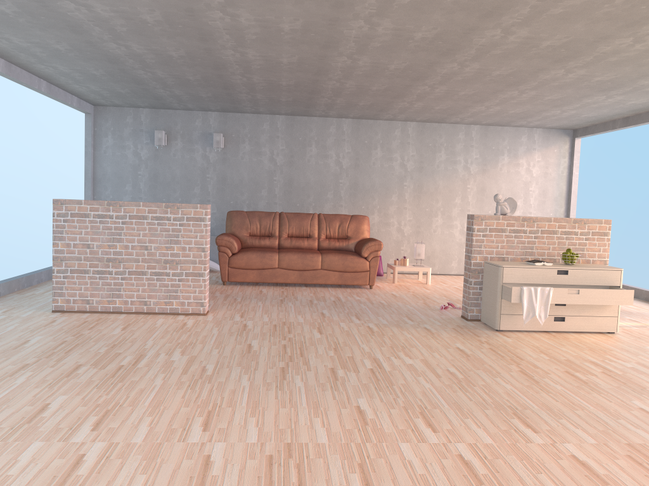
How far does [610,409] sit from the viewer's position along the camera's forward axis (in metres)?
3.21

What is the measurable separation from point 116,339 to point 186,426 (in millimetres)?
1863

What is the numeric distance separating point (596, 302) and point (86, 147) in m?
7.31

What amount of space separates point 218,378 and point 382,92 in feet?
14.5

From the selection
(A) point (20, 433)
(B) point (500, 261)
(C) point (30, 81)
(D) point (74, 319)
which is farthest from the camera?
(C) point (30, 81)

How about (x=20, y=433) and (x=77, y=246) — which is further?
(x=77, y=246)

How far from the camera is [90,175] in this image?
8616 mm

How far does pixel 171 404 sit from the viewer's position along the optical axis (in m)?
3.02

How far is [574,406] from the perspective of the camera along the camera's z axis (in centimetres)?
323

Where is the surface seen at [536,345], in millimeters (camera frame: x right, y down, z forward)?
(1756, 853, 4654)

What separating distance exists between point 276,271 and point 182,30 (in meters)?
3.49

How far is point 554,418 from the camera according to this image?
3032mm

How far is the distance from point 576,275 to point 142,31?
4.35 metres

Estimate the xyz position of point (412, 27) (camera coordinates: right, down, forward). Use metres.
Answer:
(0.67, -1.64, 4.27)

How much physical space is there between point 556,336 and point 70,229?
14.9 feet

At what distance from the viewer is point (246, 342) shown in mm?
4398

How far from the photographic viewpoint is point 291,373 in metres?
3.66

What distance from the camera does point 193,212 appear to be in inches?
208

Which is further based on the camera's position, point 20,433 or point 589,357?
point 589,357

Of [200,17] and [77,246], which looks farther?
[77,246]

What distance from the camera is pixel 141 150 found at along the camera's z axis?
28.7 feet

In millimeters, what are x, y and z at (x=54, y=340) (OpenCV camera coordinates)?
(-2037, 738, 4236)

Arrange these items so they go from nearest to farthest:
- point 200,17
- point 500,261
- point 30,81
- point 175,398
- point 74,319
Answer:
point 175,398
point 200,17
point 74,319
point 500,261
point 30,81
